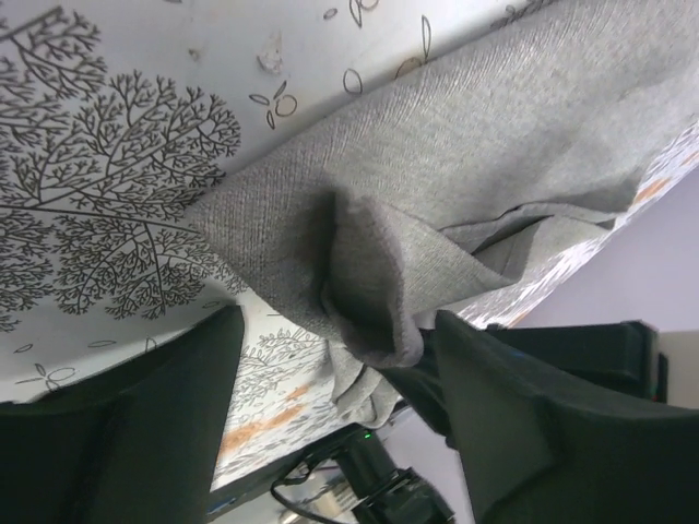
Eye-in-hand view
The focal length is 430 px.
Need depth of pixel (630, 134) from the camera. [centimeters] 23.6 centimeters.
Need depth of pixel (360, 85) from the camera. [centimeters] 10.4 centimeters.
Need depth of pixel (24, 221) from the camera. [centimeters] 8.1 centimeters.
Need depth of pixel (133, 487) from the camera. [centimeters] 7.4 centimeters.
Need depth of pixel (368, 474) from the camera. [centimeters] 49.5 centimeters.
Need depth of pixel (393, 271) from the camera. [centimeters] 12.1 centimeters.
